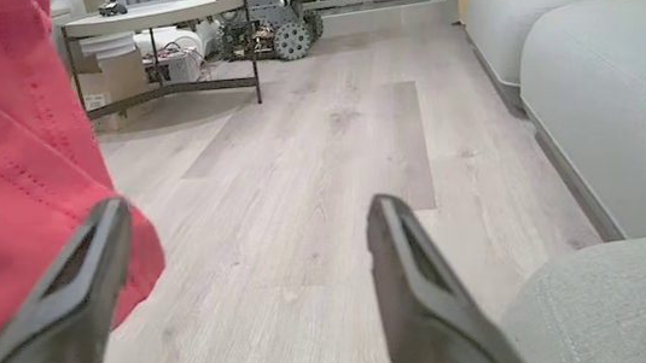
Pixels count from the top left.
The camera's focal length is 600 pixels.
Input: Is pixel (x=394, y=157) nearer the camera than the low table located at (x=162, y=12) is?
1) Yes 2) No
Output: 1
Input: how far away is the low table located at (x=162, y=12) from pixel (x=197, y=308)
1) 3.0 m 2) 1.4 m
Output: 2
Input: How far apart, point to point, are pixel (x=158, y=356) and pixel (x=351, y=303)?
1) 0.2 m 2) 0.5 m 3) 0.4 m
Output: 3
Input: Tell me if pixel (x=186, y=124) is farther away than pixel (x=197, y=308).
1) No 2) Yes
Output: 2
Input: Does pixel (x=500, y=208) sit beyond the 0.94 m mark from the camera?
1) No 2) Yes
Output: 2
Input: Distance from camera to pixel (x=158, y=356): does it exceed 2 m?
1) No 2) Yes
Output: 1
Input: Could you estimate how far pixel (x=454, y=51) is from the camera?
1) 2.9 m 2) 2.1 m
Output: 1
